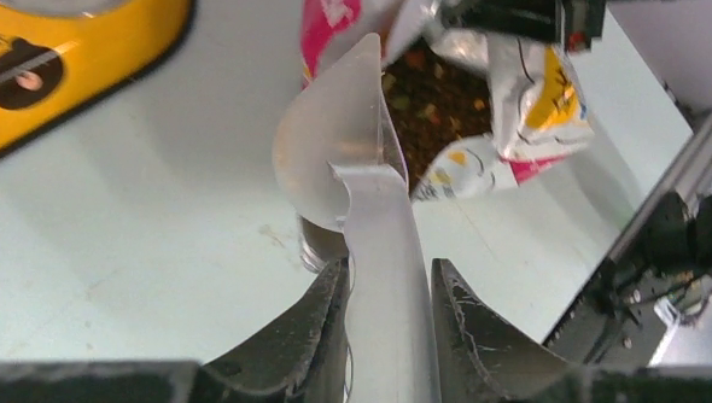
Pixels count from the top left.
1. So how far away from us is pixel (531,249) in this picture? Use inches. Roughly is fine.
22 inches
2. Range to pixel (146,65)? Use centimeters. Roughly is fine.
44 centimeters
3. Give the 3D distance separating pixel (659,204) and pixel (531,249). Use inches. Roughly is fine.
9 inches
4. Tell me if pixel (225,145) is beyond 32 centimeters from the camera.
yep
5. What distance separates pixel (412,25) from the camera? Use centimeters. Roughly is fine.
33 centimeters
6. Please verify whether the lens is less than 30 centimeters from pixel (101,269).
nope
